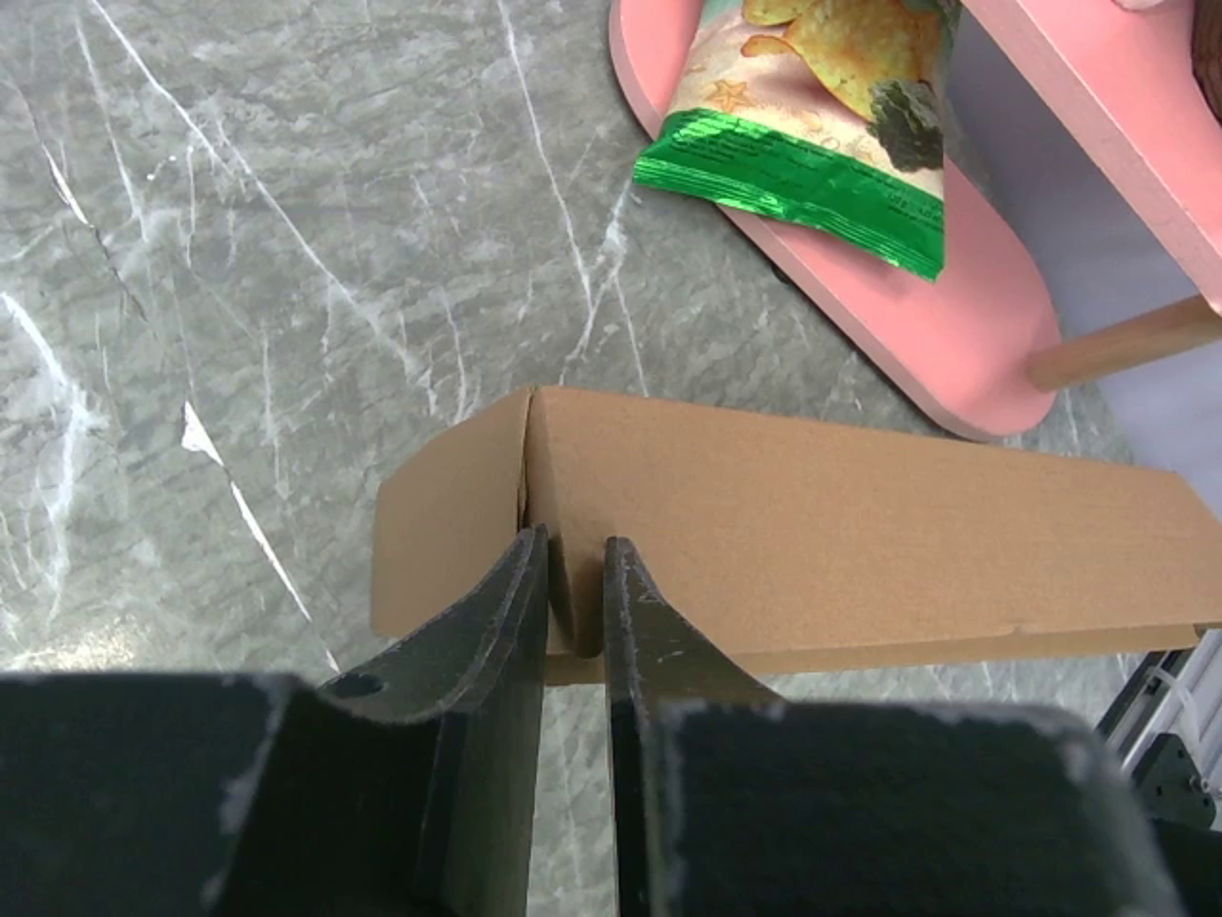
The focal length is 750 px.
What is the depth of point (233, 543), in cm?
29.5
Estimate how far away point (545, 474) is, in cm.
15.5
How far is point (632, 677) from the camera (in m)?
0.079
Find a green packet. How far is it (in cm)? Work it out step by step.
Location: (804, 119)
Endpoints: (664, 123), (942, 140)
Span in the image = √((942 − 664)² + (140 − 123)²) = 279 px
Real span ≈ 14.9 cm
Depth = focal length × real span / span in the image = 750 × 14.9 / 279 = 40.1 cm
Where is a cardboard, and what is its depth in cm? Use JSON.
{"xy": [821, 545], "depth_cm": 17.6}
